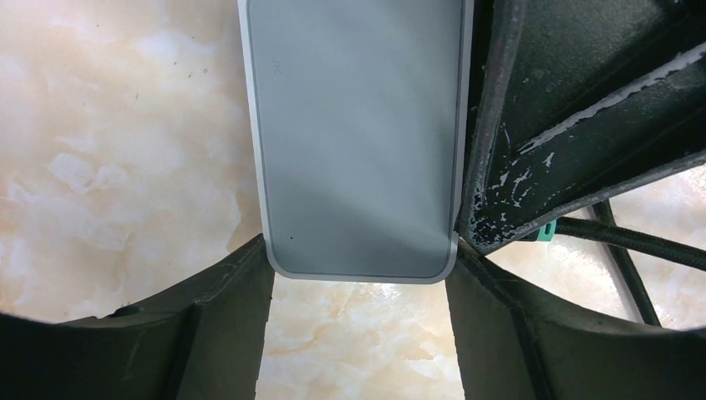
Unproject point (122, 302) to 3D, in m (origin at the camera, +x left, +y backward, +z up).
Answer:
(0.110, -0.165, -0.047)

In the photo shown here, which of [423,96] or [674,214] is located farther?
[674,214]

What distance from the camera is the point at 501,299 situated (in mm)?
89

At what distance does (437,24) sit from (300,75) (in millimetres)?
43

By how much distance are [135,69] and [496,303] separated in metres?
0.149

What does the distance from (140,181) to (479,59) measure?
138 millimetres

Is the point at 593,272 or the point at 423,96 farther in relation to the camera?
the point at 593,272

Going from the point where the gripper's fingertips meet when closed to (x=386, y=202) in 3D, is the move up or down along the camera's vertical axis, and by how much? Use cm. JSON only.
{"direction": "up", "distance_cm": 1.9}

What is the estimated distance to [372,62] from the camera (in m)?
0.108

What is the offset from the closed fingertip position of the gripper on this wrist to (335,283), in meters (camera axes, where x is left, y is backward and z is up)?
(0.011, -0.020, -0.020)

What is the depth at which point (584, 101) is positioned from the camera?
85mm

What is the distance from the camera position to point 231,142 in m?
0.146

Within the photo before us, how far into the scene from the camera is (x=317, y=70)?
111 mm

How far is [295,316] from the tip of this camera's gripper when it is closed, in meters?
0.053

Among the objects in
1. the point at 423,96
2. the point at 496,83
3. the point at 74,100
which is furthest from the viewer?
the point at 74,100

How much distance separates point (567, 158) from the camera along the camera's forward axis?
9.2 centimetres

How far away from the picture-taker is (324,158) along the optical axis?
11.9 cm

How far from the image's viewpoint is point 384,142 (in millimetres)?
115

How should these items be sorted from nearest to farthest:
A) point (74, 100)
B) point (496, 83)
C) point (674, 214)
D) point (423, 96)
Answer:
point (496, 83), point (423, 96), point (74, 100), point (674, 214)

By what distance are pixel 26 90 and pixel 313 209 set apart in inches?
4.70

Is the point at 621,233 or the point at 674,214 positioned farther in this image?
the point at 674,214

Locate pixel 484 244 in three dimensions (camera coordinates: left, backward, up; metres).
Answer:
(-0.039, -0.110, -0.014)

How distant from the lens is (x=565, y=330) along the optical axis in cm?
6.1

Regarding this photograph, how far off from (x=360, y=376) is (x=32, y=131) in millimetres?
181

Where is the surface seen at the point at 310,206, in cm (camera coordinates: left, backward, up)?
(1.7, -12.5, -0.2)

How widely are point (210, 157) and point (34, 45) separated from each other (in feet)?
0.235

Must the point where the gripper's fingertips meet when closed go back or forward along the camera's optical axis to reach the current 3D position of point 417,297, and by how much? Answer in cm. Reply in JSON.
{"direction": "forward", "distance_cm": 2.5}
